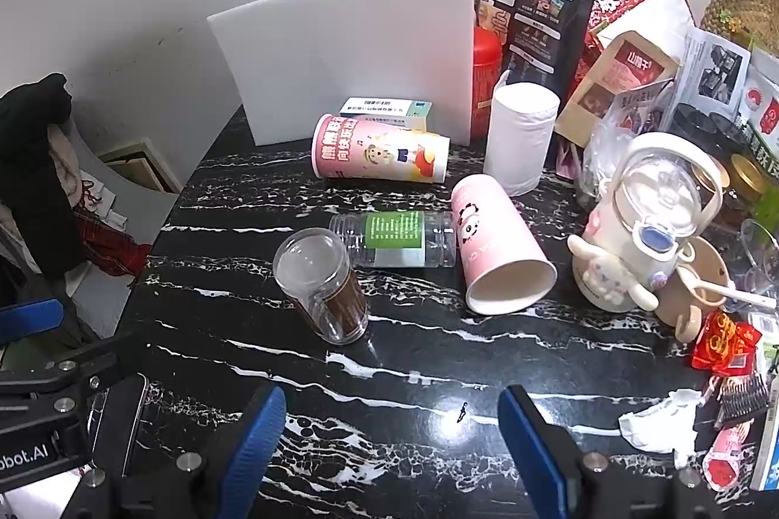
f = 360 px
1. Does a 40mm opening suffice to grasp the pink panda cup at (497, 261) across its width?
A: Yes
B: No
B
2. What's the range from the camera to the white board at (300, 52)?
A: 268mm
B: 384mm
B
